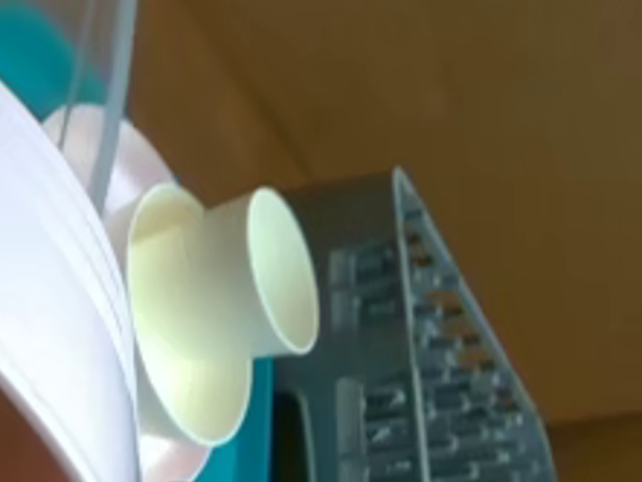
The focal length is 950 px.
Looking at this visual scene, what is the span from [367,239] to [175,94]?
16.2 cm

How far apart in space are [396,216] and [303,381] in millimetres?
132

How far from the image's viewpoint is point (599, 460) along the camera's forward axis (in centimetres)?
129.8

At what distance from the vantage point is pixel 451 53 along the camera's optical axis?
0.712m

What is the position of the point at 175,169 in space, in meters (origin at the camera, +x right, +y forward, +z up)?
(-0.089, 0.570, 0.043)

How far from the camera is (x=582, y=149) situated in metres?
0.813

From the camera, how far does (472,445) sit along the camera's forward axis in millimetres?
897

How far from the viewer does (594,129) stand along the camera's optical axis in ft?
2.602

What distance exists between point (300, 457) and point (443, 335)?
0.272 m

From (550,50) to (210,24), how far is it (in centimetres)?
24.5

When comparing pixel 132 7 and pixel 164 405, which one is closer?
pixel 132 7

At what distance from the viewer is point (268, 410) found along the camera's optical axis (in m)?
0.578

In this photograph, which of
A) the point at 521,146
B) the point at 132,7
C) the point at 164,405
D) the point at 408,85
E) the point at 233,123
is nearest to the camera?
the point at 132,7

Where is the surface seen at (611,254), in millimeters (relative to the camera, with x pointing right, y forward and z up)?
(261, 942, -10)

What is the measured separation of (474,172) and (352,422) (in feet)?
1.046

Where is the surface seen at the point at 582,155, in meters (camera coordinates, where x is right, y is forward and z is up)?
(0.207, 0.820, 0.071)

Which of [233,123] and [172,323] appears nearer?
[172,323]

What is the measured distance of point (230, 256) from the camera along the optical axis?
400 mm

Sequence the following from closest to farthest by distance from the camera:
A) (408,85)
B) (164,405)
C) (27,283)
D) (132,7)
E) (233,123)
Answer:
(27,283) → (132,7) → (164,405) → (233,123) → (408,85)

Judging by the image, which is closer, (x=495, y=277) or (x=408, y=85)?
(x=408, y=85)

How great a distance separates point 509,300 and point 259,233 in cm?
63.4

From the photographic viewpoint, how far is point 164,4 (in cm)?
61.4

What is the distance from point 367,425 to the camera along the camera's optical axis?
0.579 meters
